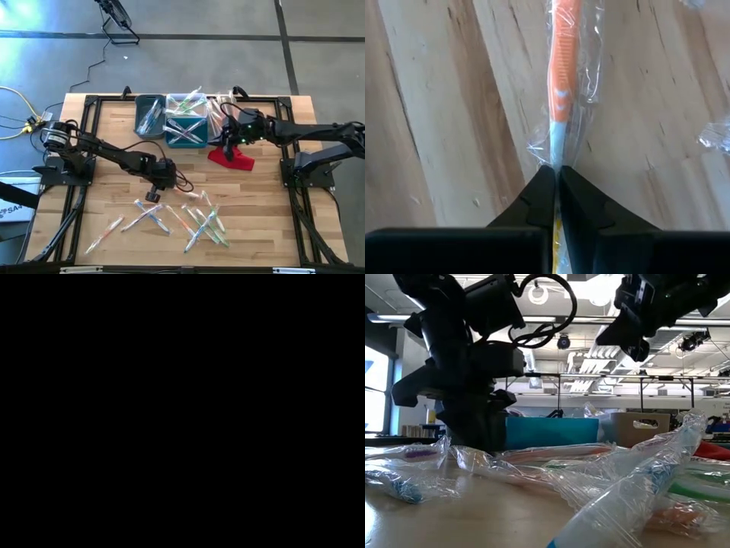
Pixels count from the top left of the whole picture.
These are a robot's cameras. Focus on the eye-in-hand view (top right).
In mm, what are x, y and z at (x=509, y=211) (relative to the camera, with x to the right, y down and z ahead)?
(-10, 20, 66)

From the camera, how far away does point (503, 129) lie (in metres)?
0.102

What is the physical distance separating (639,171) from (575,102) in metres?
0.039

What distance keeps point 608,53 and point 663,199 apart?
6.5 cm

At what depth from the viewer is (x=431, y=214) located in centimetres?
10.0

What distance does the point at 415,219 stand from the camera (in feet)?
0.328

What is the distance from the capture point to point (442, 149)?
101 millimetres

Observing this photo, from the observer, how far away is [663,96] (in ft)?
0.343

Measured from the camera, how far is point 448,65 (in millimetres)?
102

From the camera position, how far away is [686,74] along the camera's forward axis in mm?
105

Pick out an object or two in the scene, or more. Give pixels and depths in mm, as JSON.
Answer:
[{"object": "orange toothbrush", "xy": [562, 72], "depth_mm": 101}, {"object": "desk", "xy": [434, 114], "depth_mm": 101}]

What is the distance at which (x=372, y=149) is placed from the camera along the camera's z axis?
100 mm

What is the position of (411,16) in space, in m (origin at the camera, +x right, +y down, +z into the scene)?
(-0.059, -0.052, 0.102)

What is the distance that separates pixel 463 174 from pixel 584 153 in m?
0.051

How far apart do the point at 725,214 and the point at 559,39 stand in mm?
99
